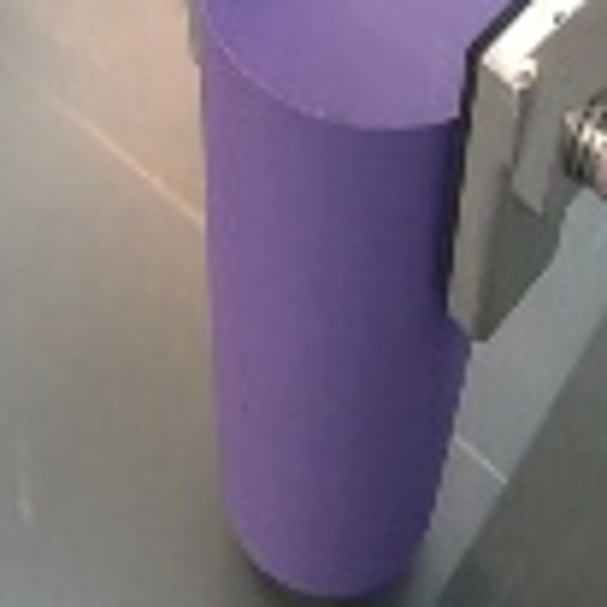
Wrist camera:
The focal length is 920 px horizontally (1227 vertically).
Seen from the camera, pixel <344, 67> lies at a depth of 0.123 meters.
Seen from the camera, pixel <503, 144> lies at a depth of 0.112 meters.
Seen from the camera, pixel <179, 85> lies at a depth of 0.282 meters.
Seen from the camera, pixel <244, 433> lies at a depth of 0.174 meters.
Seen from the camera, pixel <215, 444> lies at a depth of 0.228 meters.
